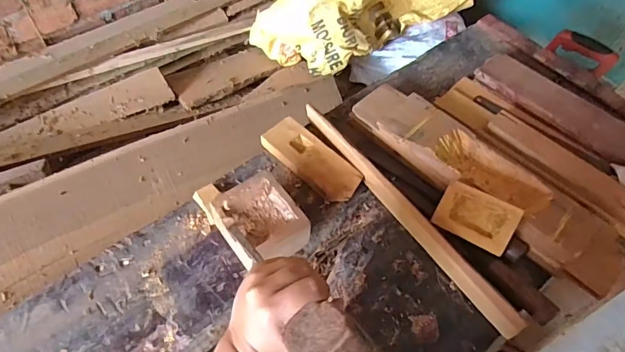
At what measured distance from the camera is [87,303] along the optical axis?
51.3 cm

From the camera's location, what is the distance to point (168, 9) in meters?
1.323

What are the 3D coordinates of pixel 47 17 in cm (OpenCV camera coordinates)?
(-75.0, -44.7, 121.7)

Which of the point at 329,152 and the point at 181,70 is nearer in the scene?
the point at 329,152

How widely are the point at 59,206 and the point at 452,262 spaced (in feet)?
2.521

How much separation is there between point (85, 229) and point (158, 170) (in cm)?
19.1

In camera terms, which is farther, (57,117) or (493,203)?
(57,117)

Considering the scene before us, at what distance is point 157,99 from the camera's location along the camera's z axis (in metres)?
1.258

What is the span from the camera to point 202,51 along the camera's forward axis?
140.8 centimetres

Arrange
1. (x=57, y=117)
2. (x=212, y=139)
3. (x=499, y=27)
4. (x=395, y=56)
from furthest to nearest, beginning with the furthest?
(x=395, y=56) → (x=57, y=117) → (x=212, y=139) → (x=499, y=27)

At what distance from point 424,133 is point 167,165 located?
0.606 m

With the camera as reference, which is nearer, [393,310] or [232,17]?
[393,310]

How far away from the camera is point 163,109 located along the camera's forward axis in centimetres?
126.4

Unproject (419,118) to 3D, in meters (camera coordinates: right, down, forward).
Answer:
(0.158, -0.085, 0.632)

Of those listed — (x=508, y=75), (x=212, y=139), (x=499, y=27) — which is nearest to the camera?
(x=508, y=75)

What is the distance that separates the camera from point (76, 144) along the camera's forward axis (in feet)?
3.683

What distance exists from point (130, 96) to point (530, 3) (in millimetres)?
1446

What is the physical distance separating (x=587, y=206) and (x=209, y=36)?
118.5 centimetres

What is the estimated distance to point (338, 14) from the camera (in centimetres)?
121.6

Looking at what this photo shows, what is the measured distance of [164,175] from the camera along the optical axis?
96.9cm

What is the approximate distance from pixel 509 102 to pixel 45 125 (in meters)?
1.141

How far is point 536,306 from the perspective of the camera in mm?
507

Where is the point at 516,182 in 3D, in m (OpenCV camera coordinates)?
(0.282, 0.009, 0.593)
